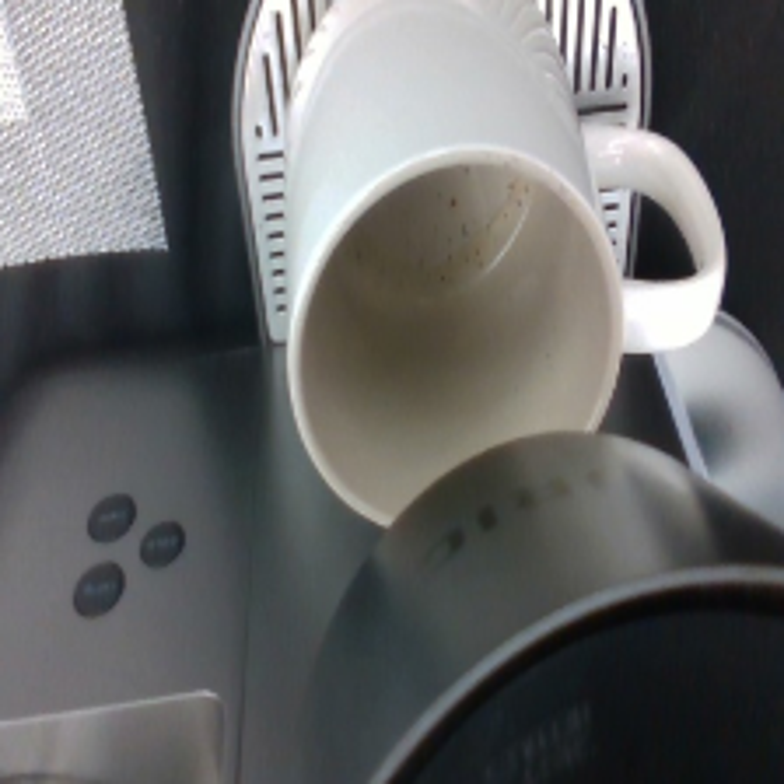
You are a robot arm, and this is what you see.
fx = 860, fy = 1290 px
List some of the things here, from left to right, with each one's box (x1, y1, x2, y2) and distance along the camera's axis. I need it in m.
silver textured sheet: [0, 0, 168, 266]; 0.328 m
metal drip tray: [234, 0, 651, 343]; 0.300 m
white mug: [287, 0, 724, 525]; 0.325 m

